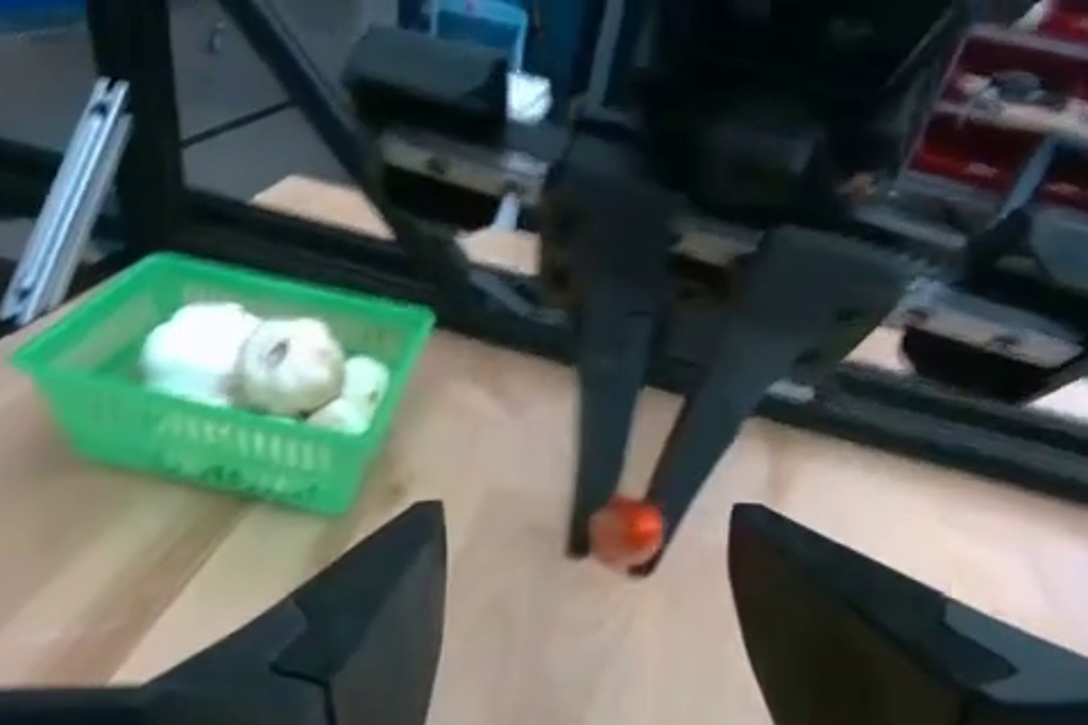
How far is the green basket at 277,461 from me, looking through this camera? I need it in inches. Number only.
12.0

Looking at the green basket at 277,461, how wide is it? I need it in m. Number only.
0.153

